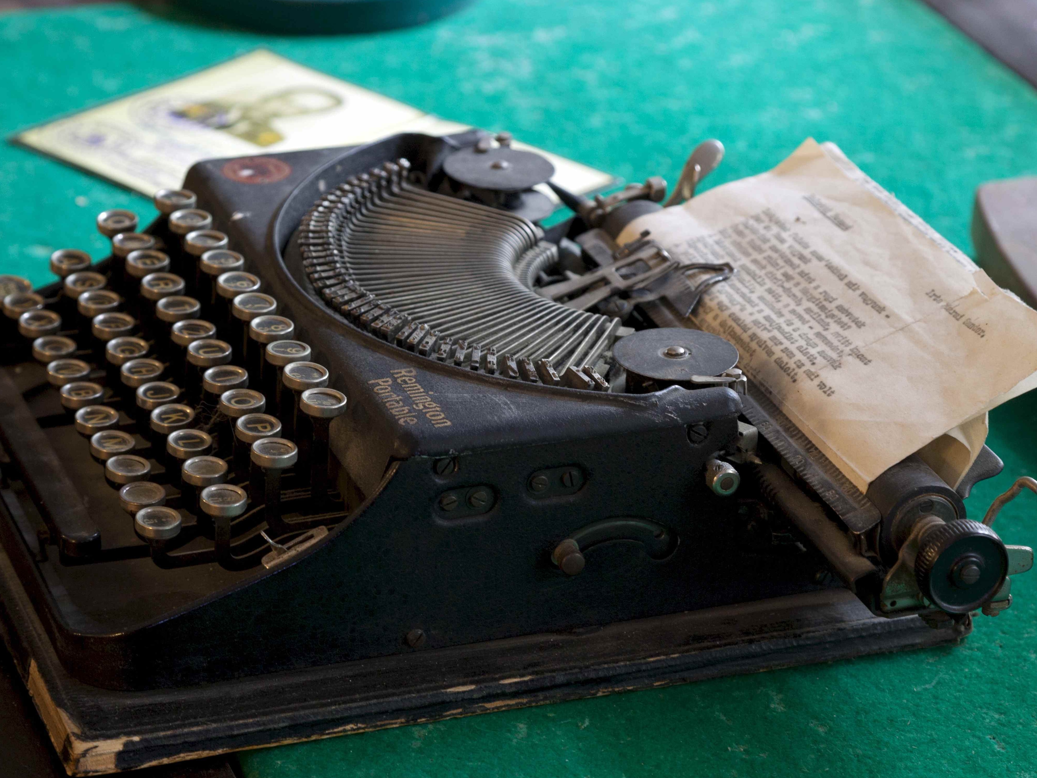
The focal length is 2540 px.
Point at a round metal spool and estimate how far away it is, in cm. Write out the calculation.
Pixel: (673, 357)
Edges: (613, 356), (737, 354)
Size in pixels = sqrt((737 - 613)**2 + (356 - 354)**2) = 124 px
True size ~ 3.7 cm
Depth = focal length * true size / size in pixels = 2540 * 3.7 / 124 = 75.8 cm
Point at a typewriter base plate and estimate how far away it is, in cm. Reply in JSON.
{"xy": [376, 680], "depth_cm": 74.4}
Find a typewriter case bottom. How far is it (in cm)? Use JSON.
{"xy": [376, 553], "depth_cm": 72.5}
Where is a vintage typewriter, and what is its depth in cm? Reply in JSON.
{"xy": [400, 468], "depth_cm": 71.4}
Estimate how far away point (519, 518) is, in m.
0.736
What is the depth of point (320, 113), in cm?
111.3
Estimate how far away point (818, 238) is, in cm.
81.2
